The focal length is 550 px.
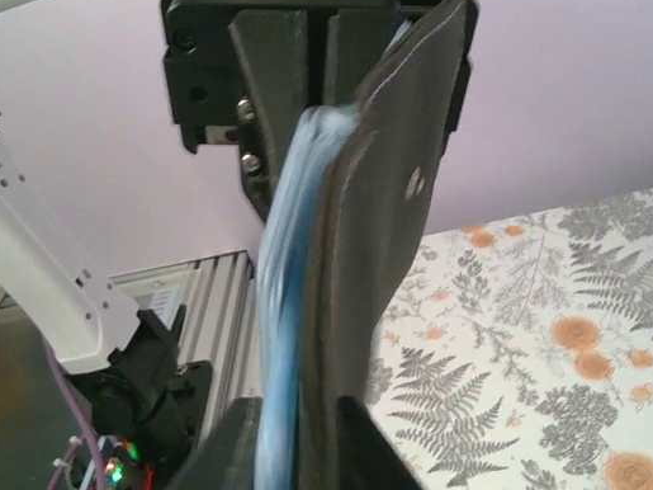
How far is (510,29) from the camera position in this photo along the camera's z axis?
608 mm

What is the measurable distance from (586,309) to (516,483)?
201 mm

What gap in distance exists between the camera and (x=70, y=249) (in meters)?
0.406

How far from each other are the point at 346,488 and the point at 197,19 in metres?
0.141

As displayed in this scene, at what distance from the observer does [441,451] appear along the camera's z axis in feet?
1.535

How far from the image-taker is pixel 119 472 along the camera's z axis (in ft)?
1.636

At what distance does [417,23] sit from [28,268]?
33.7 cm

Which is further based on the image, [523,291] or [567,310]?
[523,291]

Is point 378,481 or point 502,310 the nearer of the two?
point 378,481

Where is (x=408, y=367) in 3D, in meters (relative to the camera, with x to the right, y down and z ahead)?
(0.080, 0.120, 0.547)

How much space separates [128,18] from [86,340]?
38.3 cm

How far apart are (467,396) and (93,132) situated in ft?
1.774

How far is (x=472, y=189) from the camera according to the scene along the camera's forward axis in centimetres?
72.4

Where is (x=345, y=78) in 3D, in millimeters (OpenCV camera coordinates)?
(5, -46, 151)

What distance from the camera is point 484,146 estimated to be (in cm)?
68.9

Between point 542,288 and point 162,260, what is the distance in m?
0.516

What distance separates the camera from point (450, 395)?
0.510 meters

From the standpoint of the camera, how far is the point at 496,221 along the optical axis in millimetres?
698

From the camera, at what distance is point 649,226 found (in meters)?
0.623

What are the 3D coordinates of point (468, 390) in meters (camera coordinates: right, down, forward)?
(0.128, 0.132, 0.509)

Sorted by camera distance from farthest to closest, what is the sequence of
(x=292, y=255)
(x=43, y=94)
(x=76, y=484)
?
1. (x=43, y=94)
2. (x=76, y=484)
3. (x=292, y=255)

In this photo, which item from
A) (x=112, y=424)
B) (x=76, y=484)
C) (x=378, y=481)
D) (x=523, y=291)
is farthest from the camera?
(x=523, y=291)
